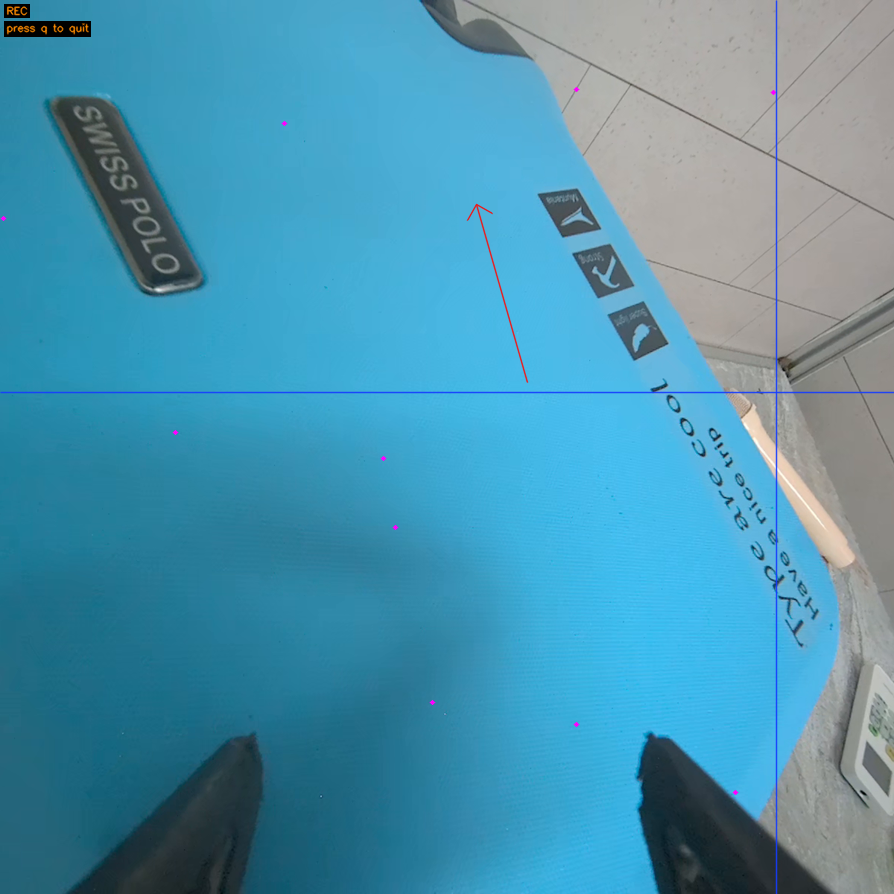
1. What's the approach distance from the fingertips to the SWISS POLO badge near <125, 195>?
around 8.8 centimetres
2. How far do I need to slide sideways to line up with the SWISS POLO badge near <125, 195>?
8.4 centimetres left
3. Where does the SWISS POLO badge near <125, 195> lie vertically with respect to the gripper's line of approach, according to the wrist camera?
8.9 centimetres up
